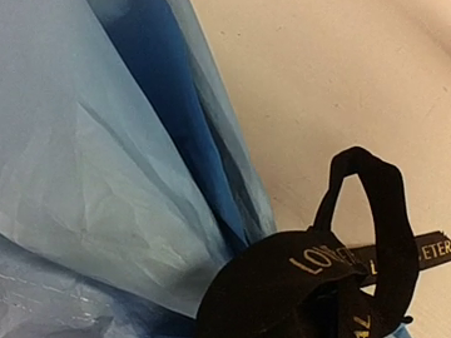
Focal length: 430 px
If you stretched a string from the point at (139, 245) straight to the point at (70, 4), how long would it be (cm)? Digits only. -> 8.5
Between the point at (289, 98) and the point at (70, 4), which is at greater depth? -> point at (289, 98)
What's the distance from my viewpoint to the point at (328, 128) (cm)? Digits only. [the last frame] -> 29.6
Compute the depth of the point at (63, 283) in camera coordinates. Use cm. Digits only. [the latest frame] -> 11.3
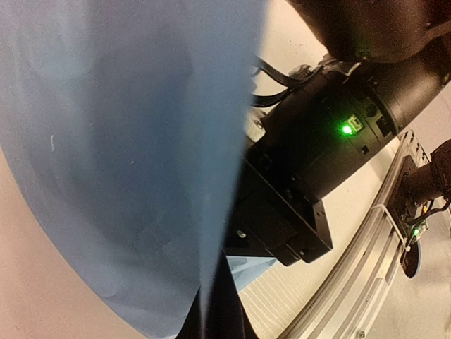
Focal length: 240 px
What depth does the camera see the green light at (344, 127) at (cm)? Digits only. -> 9.1
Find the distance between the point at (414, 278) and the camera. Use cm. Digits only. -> 26.8
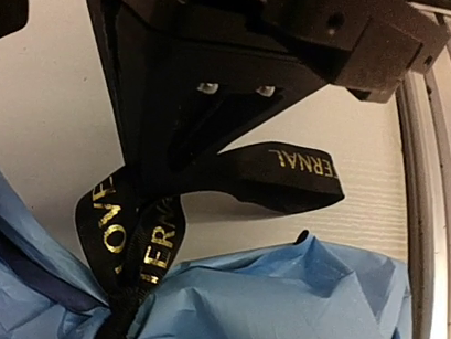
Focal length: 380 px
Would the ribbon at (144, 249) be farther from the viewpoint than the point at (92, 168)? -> No.
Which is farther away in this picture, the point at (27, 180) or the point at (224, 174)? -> point at (27, 180)
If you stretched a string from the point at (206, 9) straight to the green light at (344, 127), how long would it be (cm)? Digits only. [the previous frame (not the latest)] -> 18.4
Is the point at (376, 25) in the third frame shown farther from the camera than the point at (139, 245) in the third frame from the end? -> No.
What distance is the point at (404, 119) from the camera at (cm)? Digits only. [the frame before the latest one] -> 8.5
